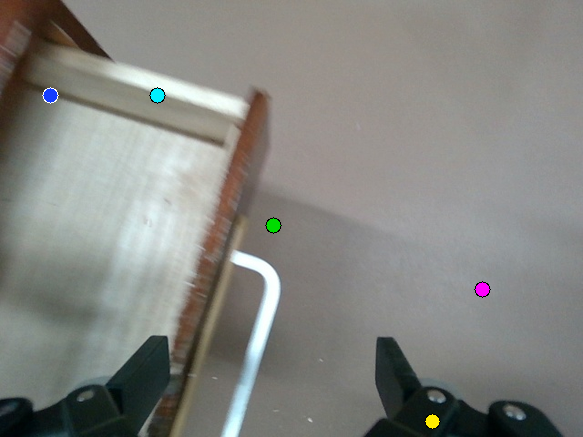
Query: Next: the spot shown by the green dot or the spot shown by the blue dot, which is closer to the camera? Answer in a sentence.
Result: The spot shown by the blue dot is closer.
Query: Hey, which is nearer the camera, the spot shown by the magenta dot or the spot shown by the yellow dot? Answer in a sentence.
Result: It looks like the spot shown by the yellow dot is nearer.
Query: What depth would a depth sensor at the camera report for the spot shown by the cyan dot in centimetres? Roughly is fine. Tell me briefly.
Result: Around 20 centimetres.
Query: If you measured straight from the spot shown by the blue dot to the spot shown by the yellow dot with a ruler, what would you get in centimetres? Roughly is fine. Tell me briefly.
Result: Around 27 centimetres, point to point.
